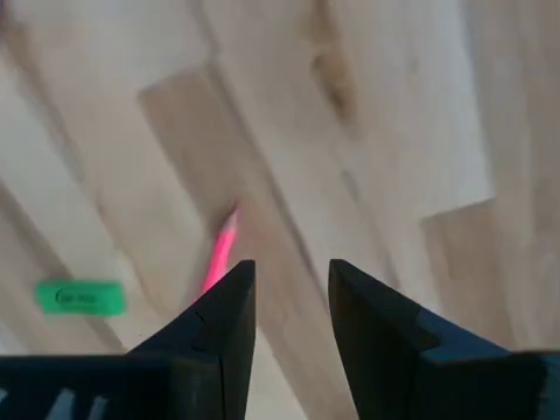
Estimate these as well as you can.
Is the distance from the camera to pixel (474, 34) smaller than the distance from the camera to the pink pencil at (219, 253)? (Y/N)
Y

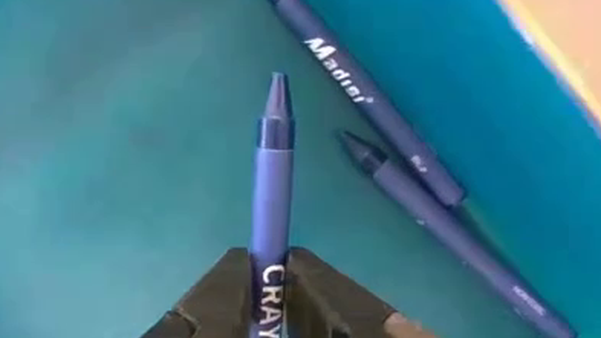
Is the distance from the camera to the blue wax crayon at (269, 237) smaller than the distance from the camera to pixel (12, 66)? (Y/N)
Y

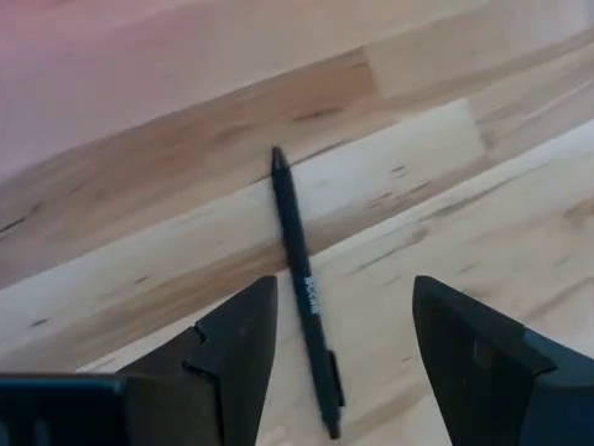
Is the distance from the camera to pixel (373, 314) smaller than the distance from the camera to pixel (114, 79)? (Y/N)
N

